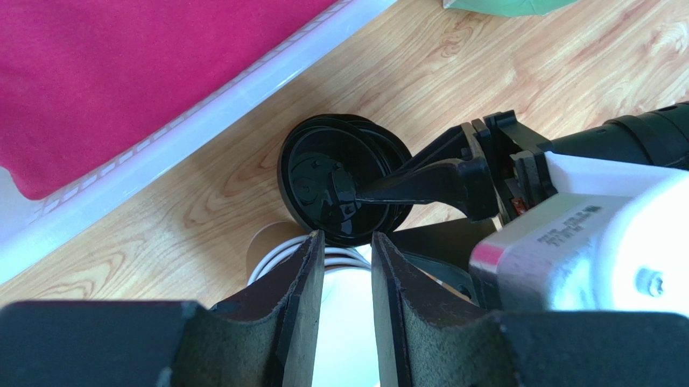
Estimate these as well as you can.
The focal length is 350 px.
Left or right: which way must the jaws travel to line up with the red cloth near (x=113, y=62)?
left
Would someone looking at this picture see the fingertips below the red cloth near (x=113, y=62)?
yes
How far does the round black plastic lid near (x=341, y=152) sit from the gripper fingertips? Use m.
0.122 m
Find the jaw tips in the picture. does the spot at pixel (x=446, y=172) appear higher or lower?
higher
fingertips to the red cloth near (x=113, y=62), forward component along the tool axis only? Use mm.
84 mm
